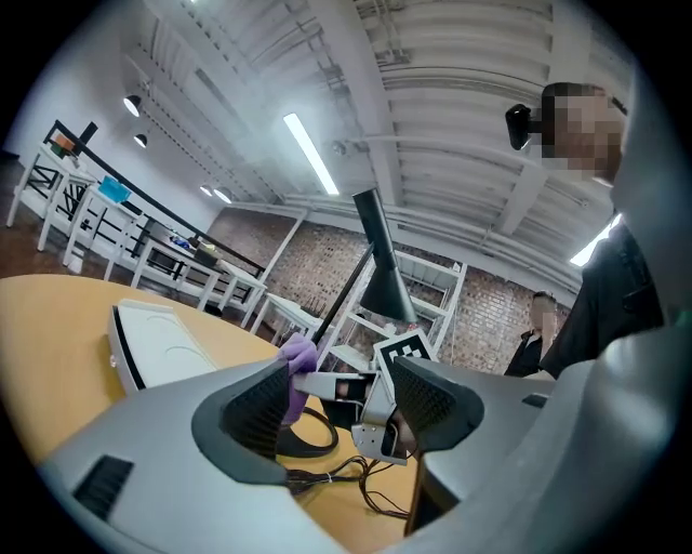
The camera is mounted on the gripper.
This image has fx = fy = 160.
Q: Range to the lamp shade at column 384, row 285? In feet, please. Roughly is fine. Spell it out.
A: one foot
Q: Does the surface at column 344, row 264 fall at a range of less than 4 feet from the camera? (Y/N)
A: N
Q: depth of the surface at column 282, row 275
In feet, please. Roughly is fine. Spell it out.
A: ten feet
Q: Depth reading at the surface at column 314, row 173? In feet, please. Roughly is fine. Spell it out.
A: nine feet
Q: In terms of depth, which comes first from the camera: the surface at column 201, row 202 or the cloth at column 297, row 353?
A: the cloth at column 297, row 353
Q: Would the surface at column 381, row 249 be more than 0.5 feet from the camera in this shot? (Y/N)
A: Y
Q: Which one is closer to the lens, the surface at column 362, row 364 or the surface at column 320, row 305, in this image?
A: the surface at column 362, row 364
